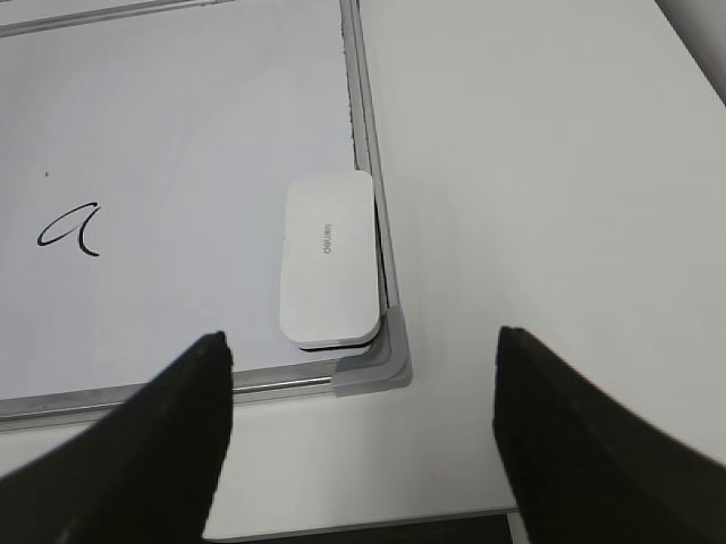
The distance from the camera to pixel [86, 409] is 342 millimeters.
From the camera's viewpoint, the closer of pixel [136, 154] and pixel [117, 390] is pixel [117, 390].
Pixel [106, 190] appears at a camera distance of 451 millimeters.
